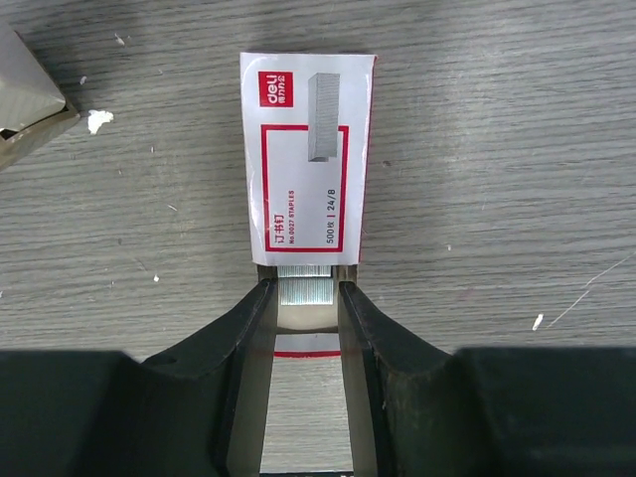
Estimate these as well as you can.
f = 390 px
Input: Need depth of the surface at (328, 339) from the camera.
Output: approx. 16.3 centimetres
Input: Can you see whether the beige stapler at pixel (25, 99) or the surface at (389, 214) is farther from the camera?
Output: the surface at (389, 214)
Input: What distance separates the surface at (31, 74) from the camera?
Output: approx. 10.2 centimetres
Input: Looking at this photo, what's the depth of the surface at (580, 39)?
Output: approx. 11.5 centimetres
Input: Let me check the distance from the beige stapler at pixel (25, 99) to the surface at (305, 211).
Output: approx. 8.3 centimetres
